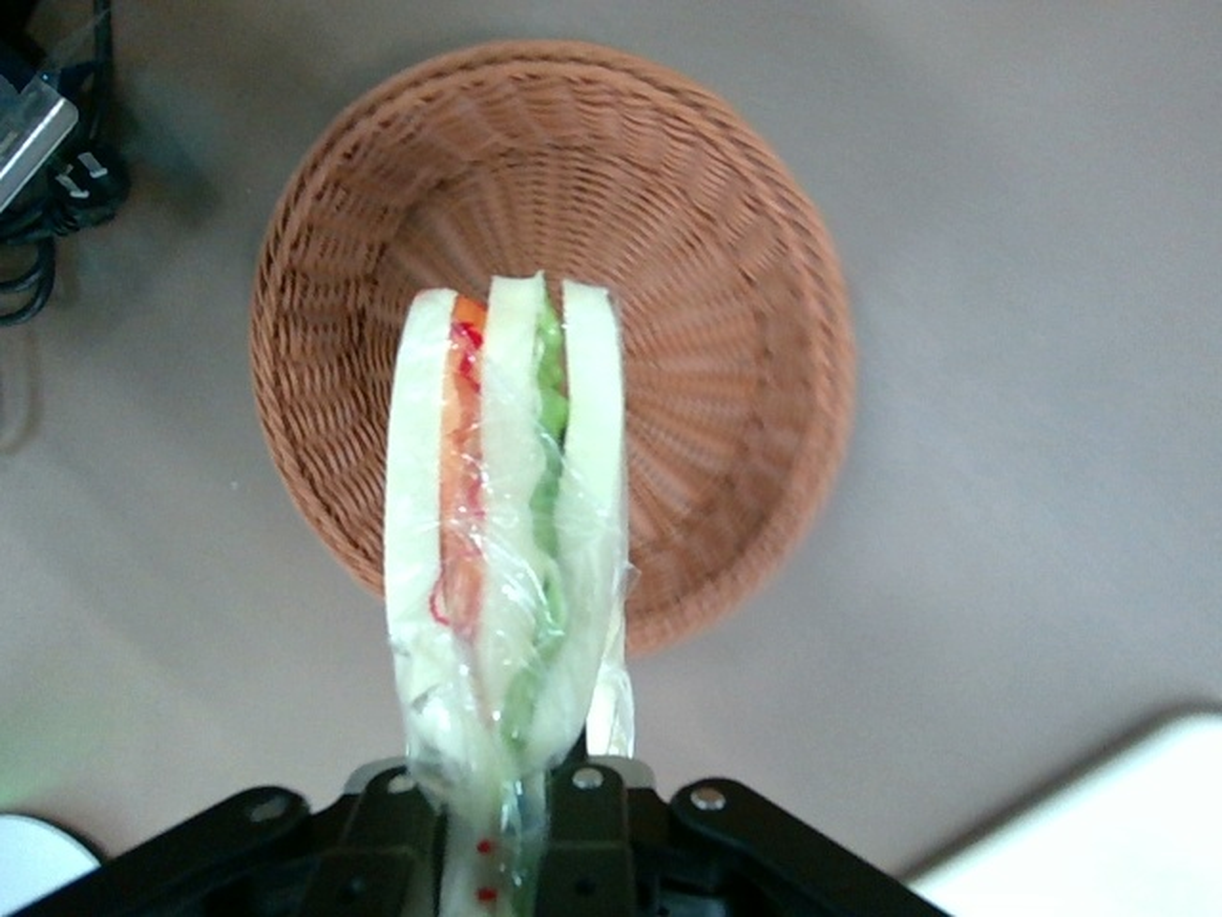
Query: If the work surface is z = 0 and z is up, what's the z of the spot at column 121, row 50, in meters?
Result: 0.000 m.
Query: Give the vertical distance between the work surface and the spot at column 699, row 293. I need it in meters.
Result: 0.016 m.
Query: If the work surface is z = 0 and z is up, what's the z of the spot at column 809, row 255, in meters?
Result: 0.055 m.
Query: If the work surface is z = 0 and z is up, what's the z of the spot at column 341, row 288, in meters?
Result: 0.024 m.
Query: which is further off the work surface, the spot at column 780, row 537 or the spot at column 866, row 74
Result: The spot at column 780, row 537.
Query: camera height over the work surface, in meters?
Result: 0.393 m.
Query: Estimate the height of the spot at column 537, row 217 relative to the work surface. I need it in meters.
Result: 0.016 m.
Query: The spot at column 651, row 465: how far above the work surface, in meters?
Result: 0.018 m.
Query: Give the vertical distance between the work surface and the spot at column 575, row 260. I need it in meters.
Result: 0.019 m.
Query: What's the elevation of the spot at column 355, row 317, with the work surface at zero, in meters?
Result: 0.015 m.
